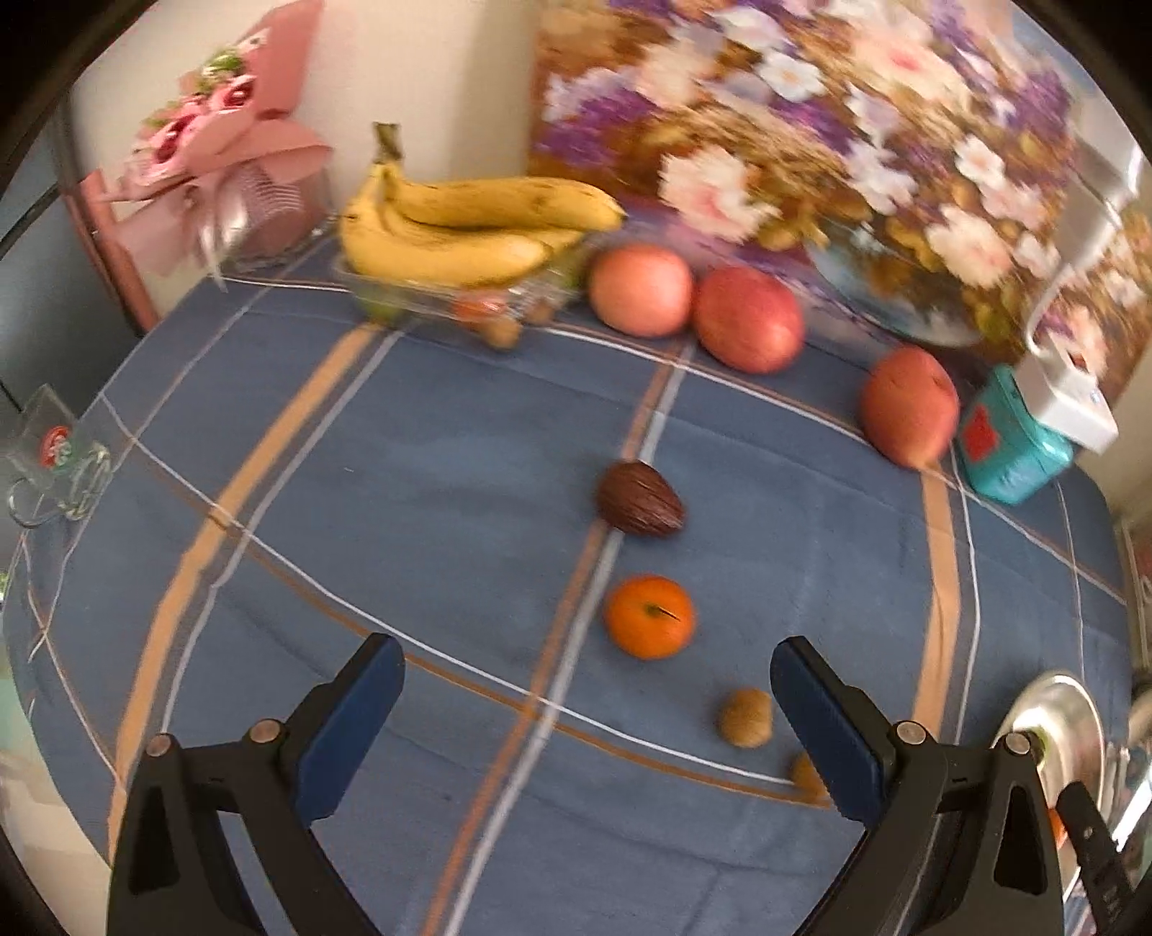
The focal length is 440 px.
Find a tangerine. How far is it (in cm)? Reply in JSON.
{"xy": [649, 615], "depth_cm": 17.2}
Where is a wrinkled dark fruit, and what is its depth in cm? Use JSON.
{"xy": [638, 502], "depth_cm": 20.2}
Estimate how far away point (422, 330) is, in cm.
28.8
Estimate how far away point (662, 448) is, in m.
0.240
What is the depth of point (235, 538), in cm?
20.3
